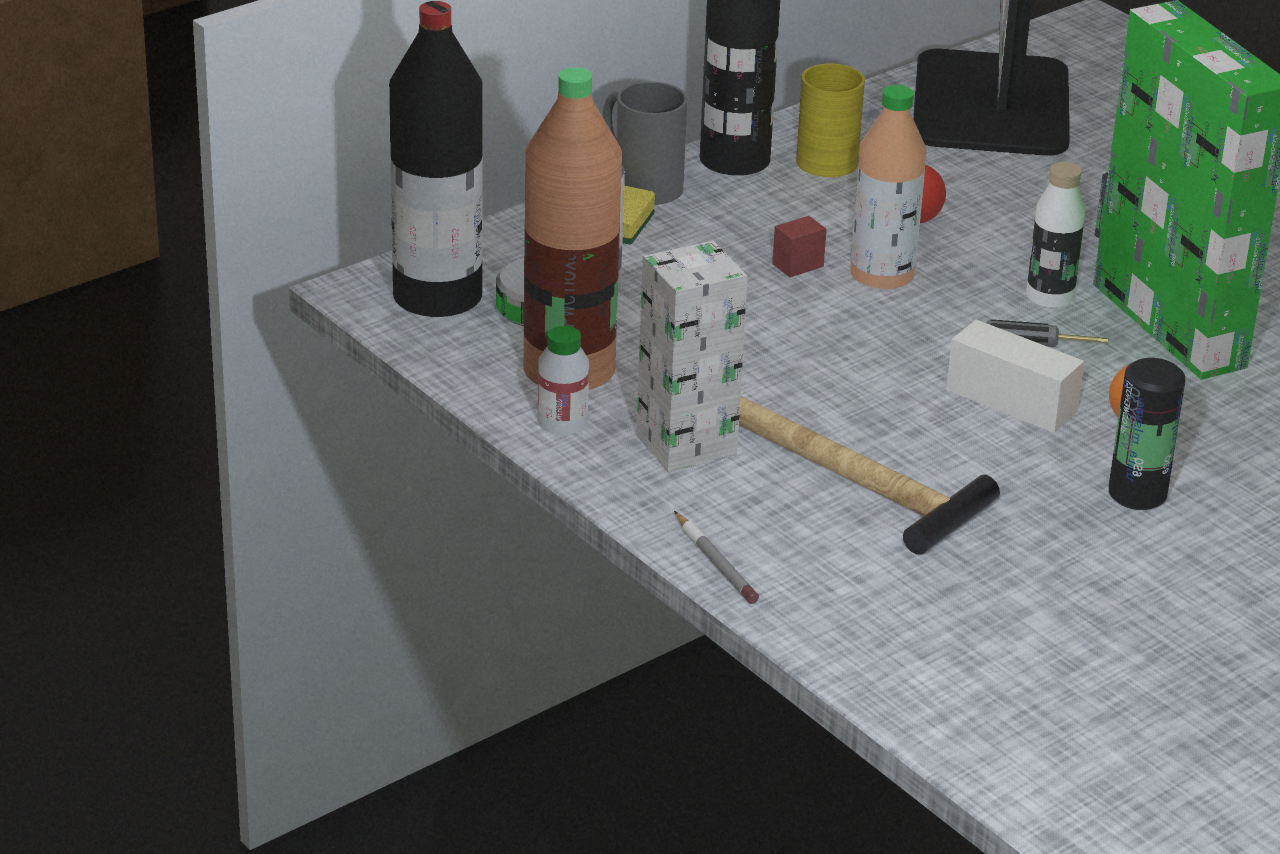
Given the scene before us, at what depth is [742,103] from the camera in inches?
123.71

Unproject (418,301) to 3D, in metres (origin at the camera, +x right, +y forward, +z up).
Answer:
(-0.216, 2.932, 0.122)

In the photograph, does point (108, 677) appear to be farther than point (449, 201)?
Yes

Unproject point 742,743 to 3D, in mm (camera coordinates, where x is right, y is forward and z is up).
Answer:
(126, 3697, -388)

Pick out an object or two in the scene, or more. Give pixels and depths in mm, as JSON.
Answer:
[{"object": "mug", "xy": [651, 136], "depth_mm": 3087}, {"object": "bottle", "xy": [436, 171], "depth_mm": 2848}]

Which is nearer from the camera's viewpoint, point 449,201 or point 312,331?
point 449,201

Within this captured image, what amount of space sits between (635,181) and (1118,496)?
0.680 m

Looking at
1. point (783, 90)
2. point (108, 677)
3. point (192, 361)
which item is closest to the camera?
point (783, 90)

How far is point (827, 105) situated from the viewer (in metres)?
3.146

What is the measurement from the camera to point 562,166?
2705 millimetres

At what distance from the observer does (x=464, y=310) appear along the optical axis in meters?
2.946

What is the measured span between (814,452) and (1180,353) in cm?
41.3

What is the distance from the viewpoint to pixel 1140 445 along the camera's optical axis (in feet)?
8.733

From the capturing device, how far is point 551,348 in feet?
8.986

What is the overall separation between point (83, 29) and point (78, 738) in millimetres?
1159

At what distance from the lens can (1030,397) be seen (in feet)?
9.188

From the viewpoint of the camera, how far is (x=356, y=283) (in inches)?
117.54

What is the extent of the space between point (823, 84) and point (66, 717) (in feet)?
4.117
